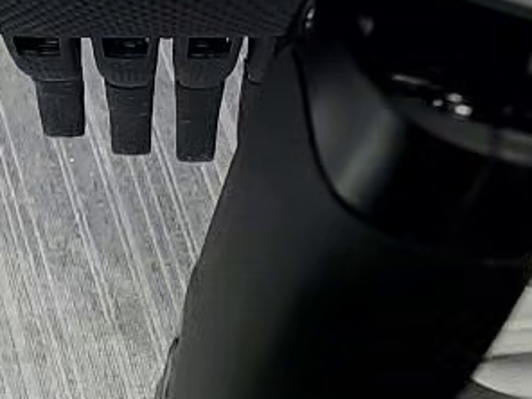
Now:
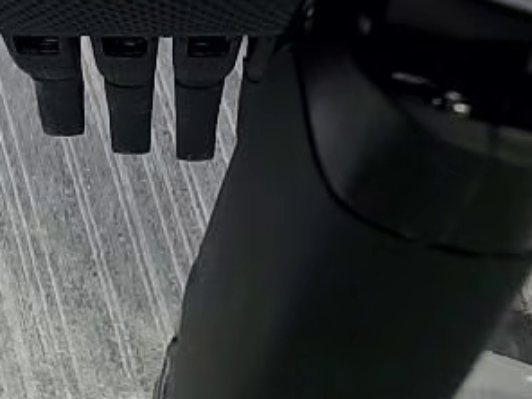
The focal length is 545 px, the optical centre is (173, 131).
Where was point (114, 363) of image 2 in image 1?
[95, 312]
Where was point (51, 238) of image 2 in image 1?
[37, 205]
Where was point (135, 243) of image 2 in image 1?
[114, 208]
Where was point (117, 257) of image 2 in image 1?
[98, 221]
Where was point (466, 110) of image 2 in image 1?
on the gripper
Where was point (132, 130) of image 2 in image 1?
on the gripper
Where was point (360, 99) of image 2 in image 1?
on the gripper
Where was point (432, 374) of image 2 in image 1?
on the gripper
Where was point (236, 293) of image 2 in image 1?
on the gripper
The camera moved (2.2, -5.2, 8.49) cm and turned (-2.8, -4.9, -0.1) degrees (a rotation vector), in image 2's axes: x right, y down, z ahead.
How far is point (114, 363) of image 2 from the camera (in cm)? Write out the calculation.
Match in image 1: (95, 312)
Lens distortion: small
Without the rotation = (95, 312) rotated by (2.8, 4.9, 0.1) degrees = (143, 281)
Shift in y = 281 - 363 = -82 px
Pixels from centre = 281 - 131 = 150 px
Depth = (focal length × move down - pixels from centre × move ahead) / shift = (545 × (-5.2) - 150 × 8.49) / (-82) = (-2834 - 1273.5) / (-82) = -4107.5 / (-82) = 50.1 cm
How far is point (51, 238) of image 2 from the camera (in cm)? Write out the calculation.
Match in image 1: (37, 205)
Lens distortion: small
Without the rotation = (37, 205) rotated by (2.8, 4.9, 0.1) degrees = (86, 177)
Shift in y = 177 - 238 = -61 px
Pixels from centre = 177 - 131 = 46 px
Depth = (focal length × move down - pixels from centre × move ahead) / shift = (545 × (-5.2) - 46 × 8.49) / (-61) = (-2834 - 390.54) / (-61) = -3224.54 / (-61) = 52.9 cm
